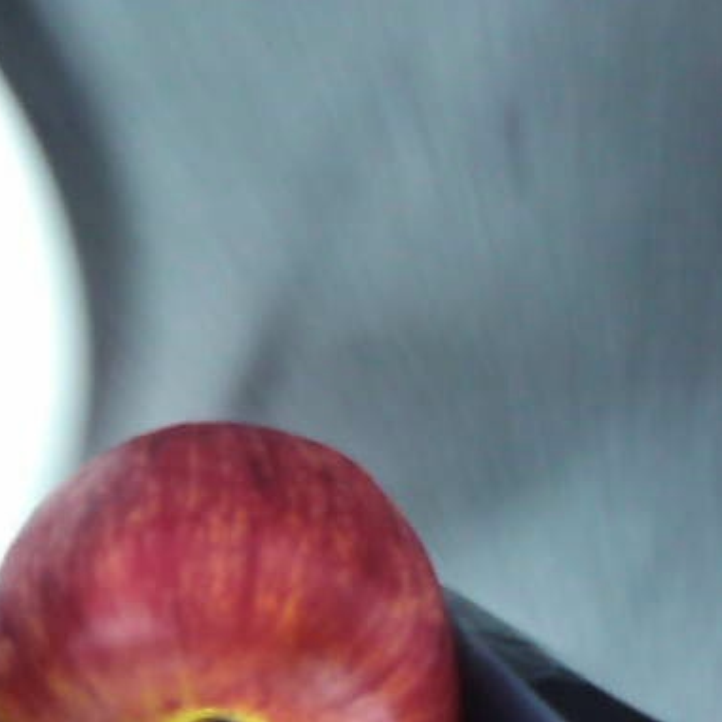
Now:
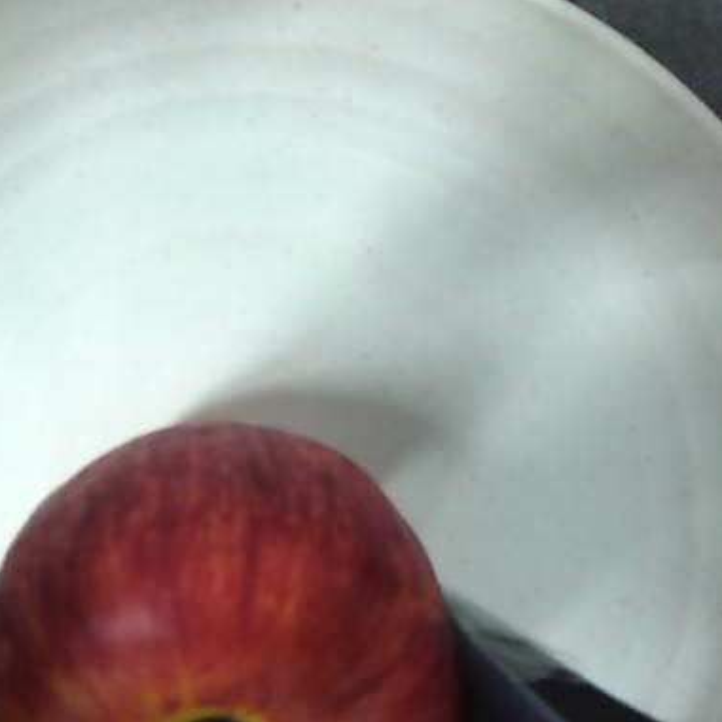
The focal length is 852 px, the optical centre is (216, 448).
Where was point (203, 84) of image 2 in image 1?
out of view
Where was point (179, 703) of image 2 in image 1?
moved
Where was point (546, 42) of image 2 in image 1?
out of view
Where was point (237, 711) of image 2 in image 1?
moved
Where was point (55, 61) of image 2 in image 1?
out of view
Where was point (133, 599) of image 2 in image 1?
moved
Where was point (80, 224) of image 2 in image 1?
out of view
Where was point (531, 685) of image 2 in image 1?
on the gripper
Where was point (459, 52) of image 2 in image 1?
out of view
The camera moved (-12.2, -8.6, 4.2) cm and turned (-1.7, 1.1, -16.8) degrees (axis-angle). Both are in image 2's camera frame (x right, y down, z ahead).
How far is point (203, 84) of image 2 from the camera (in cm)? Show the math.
Match in image 1: out of view, so can't triangulate
Depth by eye: about 14.3 cm
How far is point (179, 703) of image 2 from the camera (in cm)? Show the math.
Match in image 1: it moved, so can't triangulate
Depth by eye: about 9.4 cm
